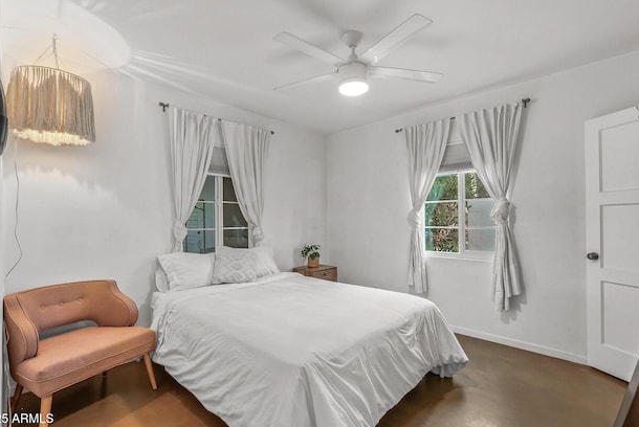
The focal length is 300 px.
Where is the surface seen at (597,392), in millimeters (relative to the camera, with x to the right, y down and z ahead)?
(2102, 1359, 2314)

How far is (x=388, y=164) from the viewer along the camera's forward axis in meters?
4.18

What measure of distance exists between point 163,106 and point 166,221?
46.8 inches

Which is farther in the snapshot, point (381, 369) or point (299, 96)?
point (299, 96)

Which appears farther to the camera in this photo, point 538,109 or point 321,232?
point 321,232

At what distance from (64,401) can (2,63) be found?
8.18 ft

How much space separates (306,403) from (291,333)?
0.43 m

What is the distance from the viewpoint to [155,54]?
252 centimetres

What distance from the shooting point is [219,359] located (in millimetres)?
1826

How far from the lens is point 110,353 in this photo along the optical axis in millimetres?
2016

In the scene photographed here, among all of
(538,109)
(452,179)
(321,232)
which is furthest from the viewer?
(321,232)

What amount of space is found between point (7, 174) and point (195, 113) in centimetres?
165

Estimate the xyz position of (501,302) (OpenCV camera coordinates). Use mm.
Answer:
(1881, 928, 3156)

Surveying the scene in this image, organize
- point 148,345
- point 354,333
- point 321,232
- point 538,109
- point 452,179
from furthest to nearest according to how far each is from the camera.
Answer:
point 321,232
point 452,179
point 538,109
point 148,345
point 354,333

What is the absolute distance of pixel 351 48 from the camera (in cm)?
235

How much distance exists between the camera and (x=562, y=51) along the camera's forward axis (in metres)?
2.59

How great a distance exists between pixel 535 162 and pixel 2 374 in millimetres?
4364

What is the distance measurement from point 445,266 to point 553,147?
1644mm

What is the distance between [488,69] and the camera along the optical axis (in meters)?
2.88

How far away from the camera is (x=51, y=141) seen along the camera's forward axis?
2311 mm

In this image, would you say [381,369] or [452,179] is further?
[452,179]

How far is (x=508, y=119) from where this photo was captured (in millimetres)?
3180

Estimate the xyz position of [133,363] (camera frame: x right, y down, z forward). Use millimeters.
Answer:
(-1722, 1391, 2756)
